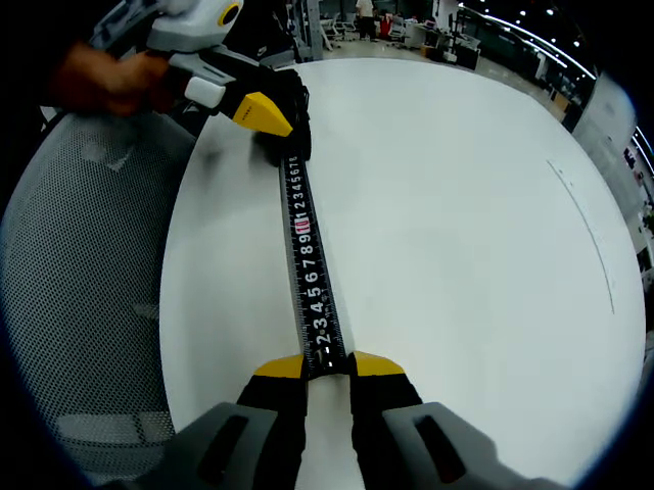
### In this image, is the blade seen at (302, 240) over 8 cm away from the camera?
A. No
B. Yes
B

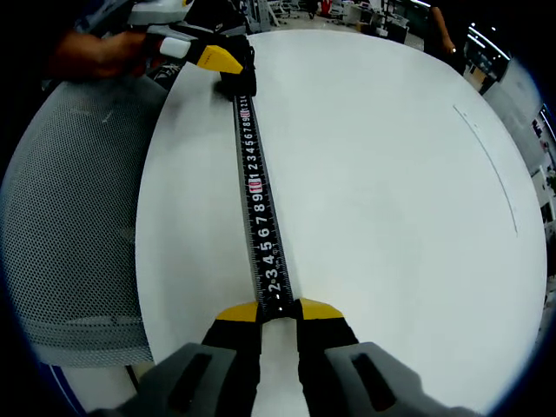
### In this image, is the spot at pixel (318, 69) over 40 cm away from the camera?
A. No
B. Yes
A

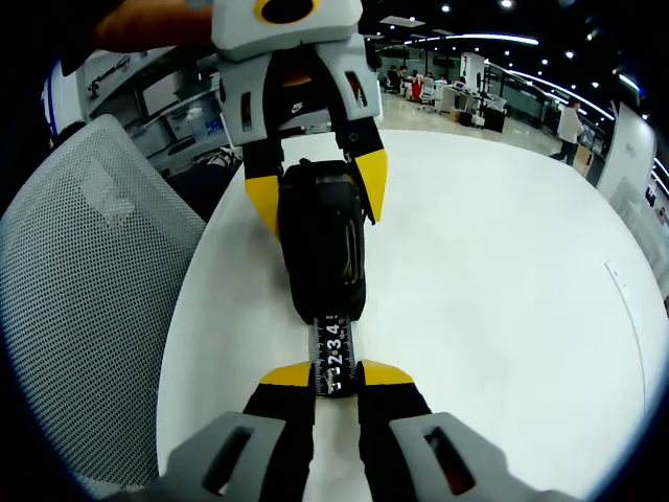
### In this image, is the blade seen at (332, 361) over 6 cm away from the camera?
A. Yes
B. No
A

